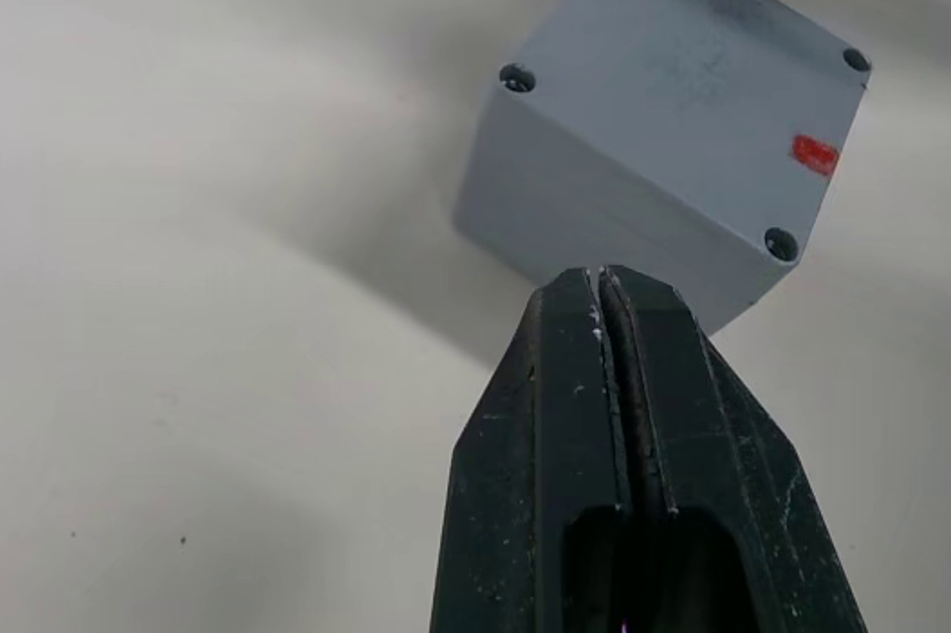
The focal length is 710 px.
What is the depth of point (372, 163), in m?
0.186
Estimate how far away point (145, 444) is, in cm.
13.8
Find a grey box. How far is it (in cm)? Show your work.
Position in the image: (664, 127)
Endpoints: (516, 54), (808, 234)
Span in the image = √((808 - 516)² + (234 - 54)²) = 343 px
Actual span ≈ 6.9 cm
Distance = focal length × actual span / span in the image = 710 × 6.9 / 343 = 14.3 cm
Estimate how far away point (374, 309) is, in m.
0.165
